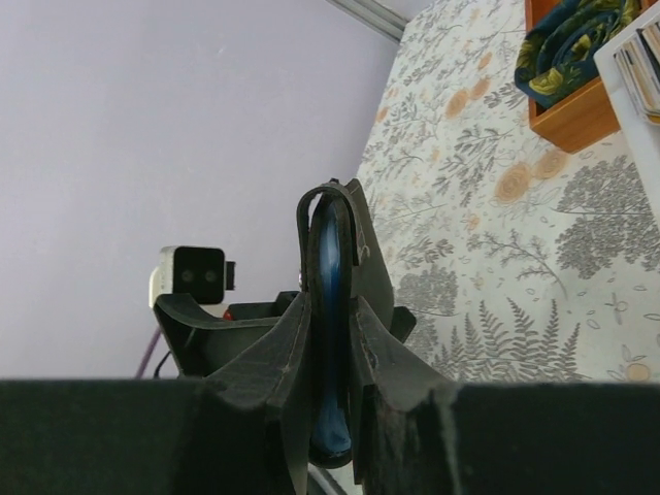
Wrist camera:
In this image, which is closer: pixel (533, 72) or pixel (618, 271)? Pixel (618, 271).
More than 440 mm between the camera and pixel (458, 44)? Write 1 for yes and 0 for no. 1
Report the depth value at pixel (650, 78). Approximately 216 mm.
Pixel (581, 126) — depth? Approximately 319 mm.
